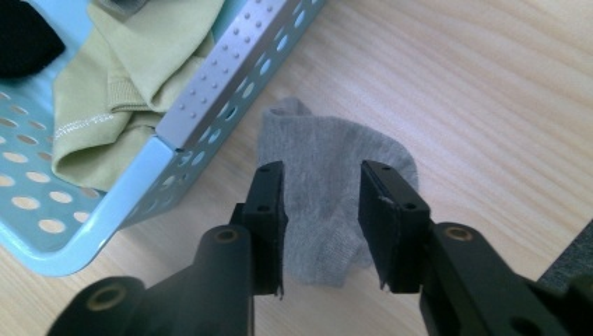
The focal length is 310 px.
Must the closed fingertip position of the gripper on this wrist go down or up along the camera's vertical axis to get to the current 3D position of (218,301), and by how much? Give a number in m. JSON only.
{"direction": "down", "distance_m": 0.016}

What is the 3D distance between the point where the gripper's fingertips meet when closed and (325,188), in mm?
62

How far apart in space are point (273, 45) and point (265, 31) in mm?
48

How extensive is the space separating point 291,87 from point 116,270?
0.160m

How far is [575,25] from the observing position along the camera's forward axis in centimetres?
15.9

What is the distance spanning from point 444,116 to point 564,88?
0.204ft

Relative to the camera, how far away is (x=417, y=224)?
73 millimetres

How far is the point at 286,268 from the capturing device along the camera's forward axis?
177 mm

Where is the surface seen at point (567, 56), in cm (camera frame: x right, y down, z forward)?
(14.3, -5.9, 16.0)

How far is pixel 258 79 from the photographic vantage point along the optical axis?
15.8cm

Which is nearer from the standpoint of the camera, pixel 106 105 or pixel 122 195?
pixel 122 195

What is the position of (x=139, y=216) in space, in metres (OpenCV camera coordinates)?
(-0.075, 0.023, 0.145)

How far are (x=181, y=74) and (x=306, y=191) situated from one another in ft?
0.312

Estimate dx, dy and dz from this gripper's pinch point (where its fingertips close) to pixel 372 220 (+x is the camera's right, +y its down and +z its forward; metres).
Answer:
(0.014, 0.009, -0.022)

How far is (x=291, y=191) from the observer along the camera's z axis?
176 mm

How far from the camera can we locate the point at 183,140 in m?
0.100

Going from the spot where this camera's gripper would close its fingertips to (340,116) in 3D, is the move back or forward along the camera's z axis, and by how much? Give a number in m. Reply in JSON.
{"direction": "forward", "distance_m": 0.063}

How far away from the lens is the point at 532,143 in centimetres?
16.3

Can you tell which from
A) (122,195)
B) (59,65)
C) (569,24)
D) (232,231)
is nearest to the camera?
(232,231)

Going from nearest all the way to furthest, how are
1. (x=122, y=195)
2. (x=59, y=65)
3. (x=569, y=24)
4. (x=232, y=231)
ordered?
(x=232, y=231), (x=122, y=195), (x=569, y=24), (x=59, y=65)

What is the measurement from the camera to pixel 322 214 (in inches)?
6.86

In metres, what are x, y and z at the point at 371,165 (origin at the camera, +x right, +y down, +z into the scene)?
(0.025, -0.001, 0.103)

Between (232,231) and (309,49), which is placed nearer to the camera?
(232,231)

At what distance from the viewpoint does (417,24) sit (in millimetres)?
170

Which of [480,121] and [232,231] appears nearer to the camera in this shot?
[232,231]

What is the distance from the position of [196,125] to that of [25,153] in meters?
0.110
